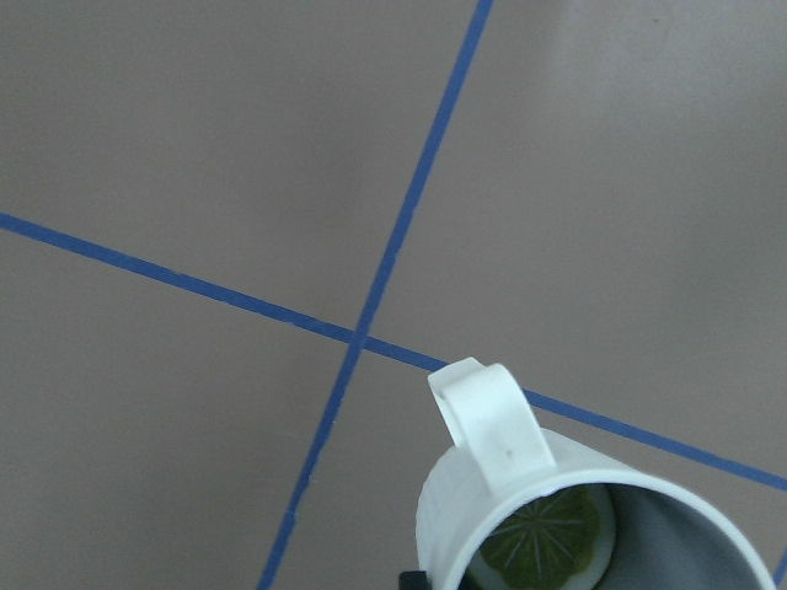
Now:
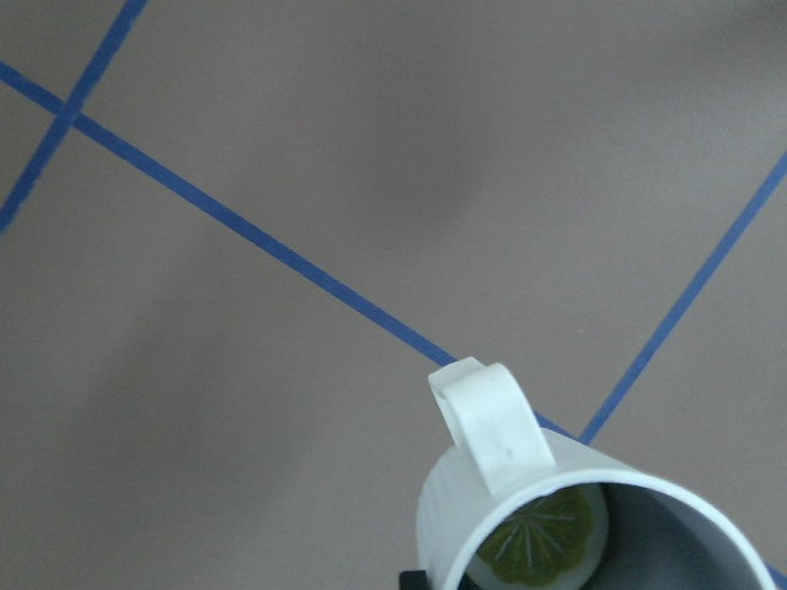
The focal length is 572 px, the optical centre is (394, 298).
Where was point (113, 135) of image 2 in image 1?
[397, 346]
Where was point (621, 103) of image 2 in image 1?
out of view
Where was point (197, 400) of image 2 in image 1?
hidden
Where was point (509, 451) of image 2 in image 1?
moved
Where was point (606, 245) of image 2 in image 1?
out of view
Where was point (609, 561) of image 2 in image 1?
moved
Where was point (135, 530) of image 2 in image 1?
out of view
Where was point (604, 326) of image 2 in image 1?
out of view
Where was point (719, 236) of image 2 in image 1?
out of view
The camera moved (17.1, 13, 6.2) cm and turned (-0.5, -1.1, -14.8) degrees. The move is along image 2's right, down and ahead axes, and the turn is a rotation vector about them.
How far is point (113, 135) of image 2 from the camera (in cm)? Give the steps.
In image 1: (397, 346)
Lens distortion: small
With the camera's turn undone = (397, 346) rotated by (0.5, 1.1, 14.8) degrees = (396, 342)
Disparity in x = 396 − 113 = 283 px
Pixels from centre = 396 − 394 = 2 px
Depth = (focal length × move right − pixels from centre × move ahead) / disparity = (572 × 17.1 − 2 × 6.2) / 283 = (9781.2 − 12.4) / 283 = 9768.8 / 283 = 34.5 cm
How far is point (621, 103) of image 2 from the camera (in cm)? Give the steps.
In image 1: out of view, so can't triangulate
Depth ≈ 36.9 cm
